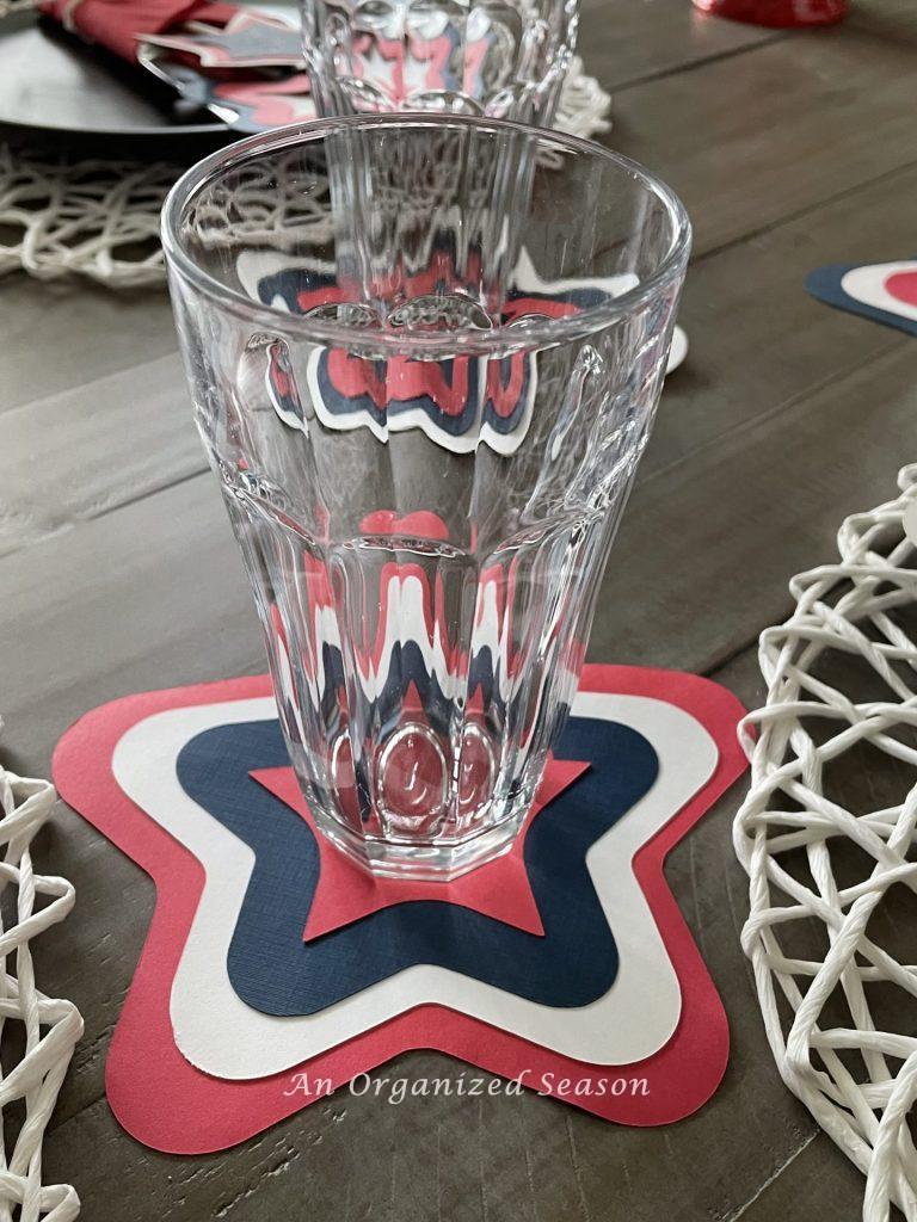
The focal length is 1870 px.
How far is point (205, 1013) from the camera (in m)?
0.379
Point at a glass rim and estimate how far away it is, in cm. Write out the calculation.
Location: (413, 339)
Opposite edges: (160, 224), (684, 261)
Size in pixels = sqrt((684 - 160)^2 + (261 - 224)^2) = 525 px
Actual size ≈ 9.6 cm
Distance = focal length * actual size / size in pixels = 1870 * 9.6 / 525 = 34.2 cm
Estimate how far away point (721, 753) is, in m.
0.437
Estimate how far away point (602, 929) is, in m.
0.397
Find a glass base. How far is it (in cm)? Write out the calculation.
Location: (423, 856)
Opposite edges: (333, 844), (511, 846)
Size in pixels = sqrt((511 - 333)^2 + (846 - 844)^2) = 178 px
Actual size ≈ 3.9 cm
Distance = focal length * actual size / size in pixels = 1870 * 3.9 / 178 = 41.0 cm
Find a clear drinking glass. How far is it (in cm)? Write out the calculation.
Location: (420, 445)
Opposite edges: (420, 115), (426, 872)
Size in pixels = sqrt((426 - 420)^2 + (872 - 115)^2) = 757 px
Actual size ≈ 15.9 cm
Distance = focal length * actual size / size in pixels = 1870 * 15.9 / 757 = 39.3 cm
